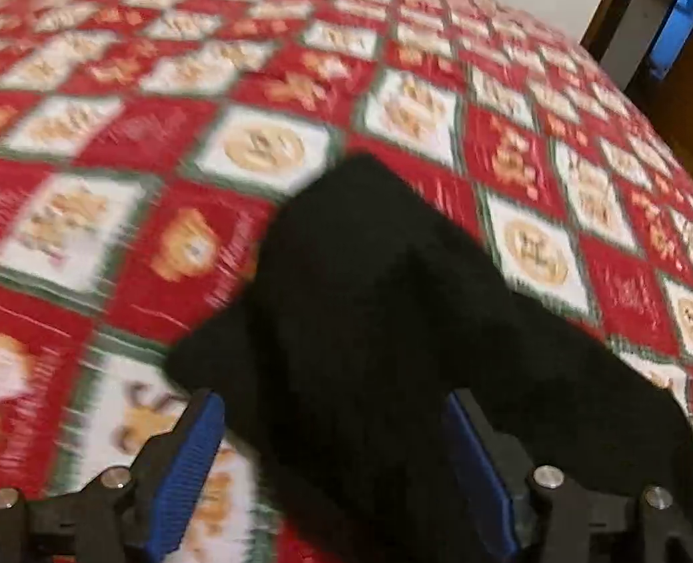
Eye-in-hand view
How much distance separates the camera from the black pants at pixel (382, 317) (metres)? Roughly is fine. 0.16 m
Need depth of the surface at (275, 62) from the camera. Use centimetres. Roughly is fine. 34 cm
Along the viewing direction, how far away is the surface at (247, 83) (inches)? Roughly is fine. 12 in
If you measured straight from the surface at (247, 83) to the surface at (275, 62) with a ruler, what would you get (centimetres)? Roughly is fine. 5 cm
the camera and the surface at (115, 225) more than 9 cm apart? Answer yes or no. Yes
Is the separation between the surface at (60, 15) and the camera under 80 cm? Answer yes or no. Yes
